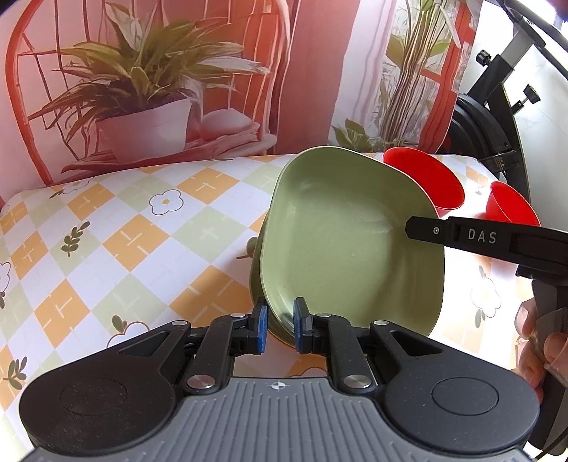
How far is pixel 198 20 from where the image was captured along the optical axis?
0.788 ft

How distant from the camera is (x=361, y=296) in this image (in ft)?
0.588

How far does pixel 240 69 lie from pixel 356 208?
282 mm

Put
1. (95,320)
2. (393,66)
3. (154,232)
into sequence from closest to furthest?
1. (95,320)
2. (154,232)
3. (393,66)

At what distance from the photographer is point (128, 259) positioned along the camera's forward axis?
9.40 inches

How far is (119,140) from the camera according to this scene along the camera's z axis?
0.328m

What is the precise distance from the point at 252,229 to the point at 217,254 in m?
0.047

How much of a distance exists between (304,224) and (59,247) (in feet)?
0.923

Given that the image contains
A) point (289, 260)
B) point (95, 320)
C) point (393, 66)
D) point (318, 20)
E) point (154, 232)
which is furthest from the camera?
point (393, 66)

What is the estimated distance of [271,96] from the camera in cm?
39.9

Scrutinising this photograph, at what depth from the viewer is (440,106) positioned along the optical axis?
1.734 feet

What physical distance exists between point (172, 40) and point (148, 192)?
0.204 metres

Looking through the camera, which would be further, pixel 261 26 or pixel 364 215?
pixel 261 26

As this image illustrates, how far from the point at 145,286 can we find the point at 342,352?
20.8cm

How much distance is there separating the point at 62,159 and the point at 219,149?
27.3 cm

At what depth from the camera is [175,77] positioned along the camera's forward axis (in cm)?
29.5

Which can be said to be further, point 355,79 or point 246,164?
point 355,79

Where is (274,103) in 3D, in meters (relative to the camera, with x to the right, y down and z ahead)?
(-0.007, -0.232, 0.411)

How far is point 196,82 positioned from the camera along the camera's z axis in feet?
1.033

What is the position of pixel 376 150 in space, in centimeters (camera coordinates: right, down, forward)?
(23.4, -21.4, 58.2)

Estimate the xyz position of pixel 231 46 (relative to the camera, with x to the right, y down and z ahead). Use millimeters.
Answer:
(-65, -270, 294)

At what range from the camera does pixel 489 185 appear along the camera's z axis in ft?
1.311

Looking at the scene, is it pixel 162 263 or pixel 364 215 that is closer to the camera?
pixel 364 215
